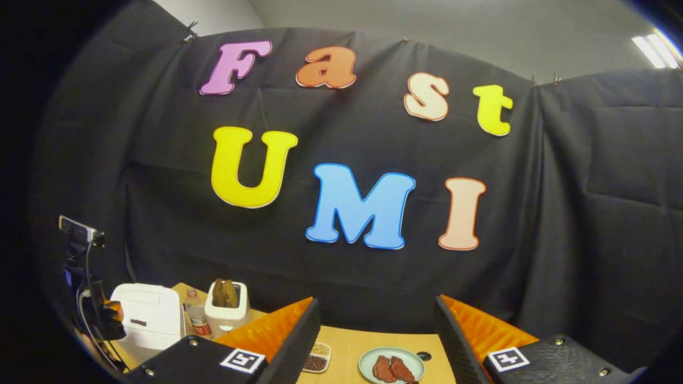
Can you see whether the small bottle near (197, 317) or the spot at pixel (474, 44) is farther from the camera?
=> The spot at pixel (474, 44)
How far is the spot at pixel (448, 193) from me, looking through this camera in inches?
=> 30.3 inches
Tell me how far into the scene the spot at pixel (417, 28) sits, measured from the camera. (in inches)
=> 31.8 inches
